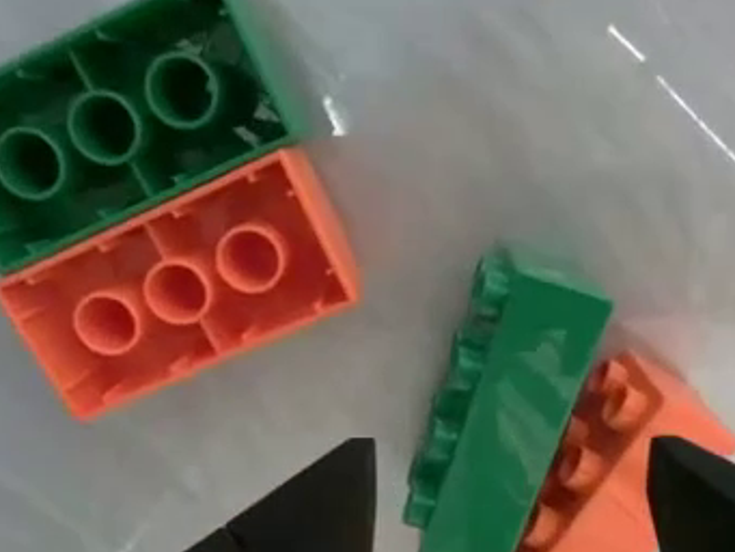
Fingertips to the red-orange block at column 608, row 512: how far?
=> About 1.5 inches.
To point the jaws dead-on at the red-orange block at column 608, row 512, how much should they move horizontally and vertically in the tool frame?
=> Right: 0.7 inches, down: 0.9 inches.
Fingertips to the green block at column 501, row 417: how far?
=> About 0.9 inches.
